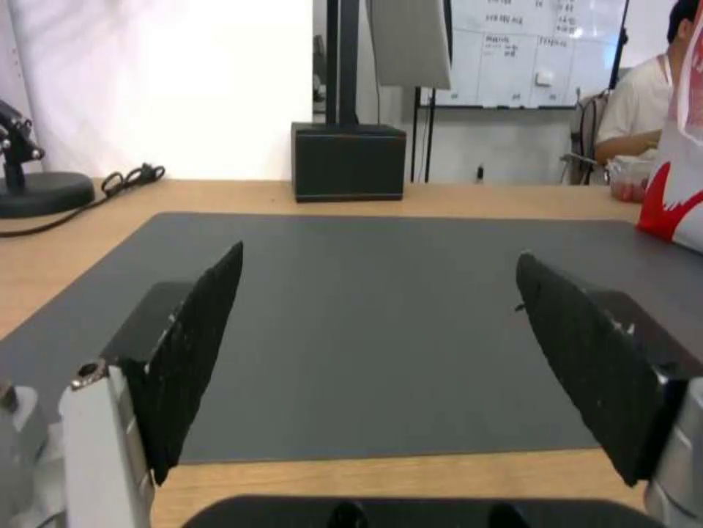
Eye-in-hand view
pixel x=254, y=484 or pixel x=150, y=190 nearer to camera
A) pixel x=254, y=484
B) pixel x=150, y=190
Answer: A
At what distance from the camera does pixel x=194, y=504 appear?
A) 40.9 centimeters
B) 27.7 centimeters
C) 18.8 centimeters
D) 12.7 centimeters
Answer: C
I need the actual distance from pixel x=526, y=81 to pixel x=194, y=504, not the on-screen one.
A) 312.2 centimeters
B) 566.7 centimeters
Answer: A
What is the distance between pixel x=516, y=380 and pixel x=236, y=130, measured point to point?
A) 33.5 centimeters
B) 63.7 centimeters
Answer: B
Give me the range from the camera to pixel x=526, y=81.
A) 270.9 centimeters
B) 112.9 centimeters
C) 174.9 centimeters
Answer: A
